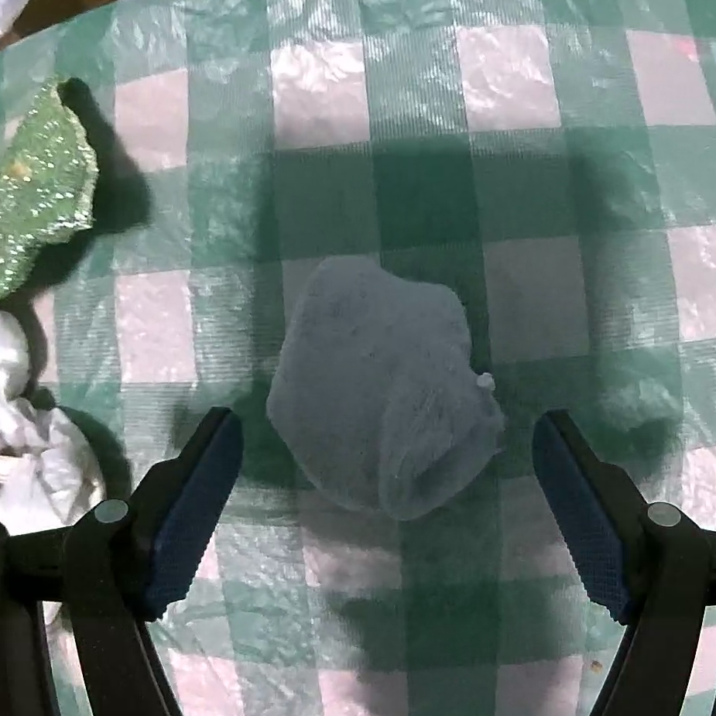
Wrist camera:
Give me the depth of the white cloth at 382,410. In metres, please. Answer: 0.104 metres
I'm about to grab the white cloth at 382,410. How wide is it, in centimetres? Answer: 5.5 centimetres
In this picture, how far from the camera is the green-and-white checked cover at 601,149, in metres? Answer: 0.132 metres
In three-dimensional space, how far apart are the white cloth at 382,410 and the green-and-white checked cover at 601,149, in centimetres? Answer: 10.1 centimetres
